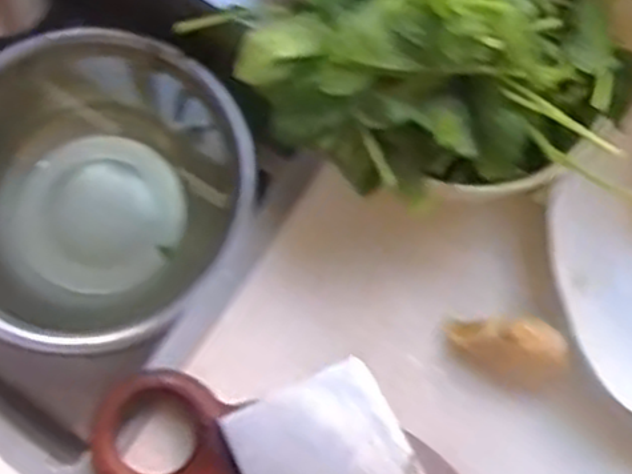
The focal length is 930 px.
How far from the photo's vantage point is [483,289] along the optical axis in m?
0.700

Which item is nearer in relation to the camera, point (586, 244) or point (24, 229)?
point (586, 244)

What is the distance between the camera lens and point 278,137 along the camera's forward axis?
0.616m

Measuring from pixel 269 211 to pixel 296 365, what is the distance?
0.414ft

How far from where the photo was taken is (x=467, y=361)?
68.9 centimetres

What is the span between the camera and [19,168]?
0.875 metres

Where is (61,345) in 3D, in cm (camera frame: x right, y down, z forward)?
(-21.3, 9.1, 76.6)

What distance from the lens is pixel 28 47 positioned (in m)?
0.835

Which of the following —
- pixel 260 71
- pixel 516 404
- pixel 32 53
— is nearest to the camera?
pixel 260 71

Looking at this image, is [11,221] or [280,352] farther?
[11,221]

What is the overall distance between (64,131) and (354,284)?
1.157 ft

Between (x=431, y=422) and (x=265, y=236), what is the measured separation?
188 mm

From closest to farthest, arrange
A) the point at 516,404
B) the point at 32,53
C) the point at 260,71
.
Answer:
the point at 260,71 < the point at 516,404 < the point at 32,53

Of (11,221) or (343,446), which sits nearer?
(343,446)

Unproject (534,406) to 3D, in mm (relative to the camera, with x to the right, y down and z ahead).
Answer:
(154, 121, 684)

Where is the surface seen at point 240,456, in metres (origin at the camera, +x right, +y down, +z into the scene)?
(-0.052, 0.147, 0.628)

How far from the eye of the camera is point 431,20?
56.5 centimetres

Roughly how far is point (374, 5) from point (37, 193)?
465 millimetres

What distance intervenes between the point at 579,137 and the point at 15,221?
0.535 m

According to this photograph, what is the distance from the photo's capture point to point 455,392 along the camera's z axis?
68.7cm

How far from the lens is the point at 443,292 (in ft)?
2.300

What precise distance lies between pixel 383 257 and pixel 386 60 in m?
0.191

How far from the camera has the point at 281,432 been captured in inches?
24.89
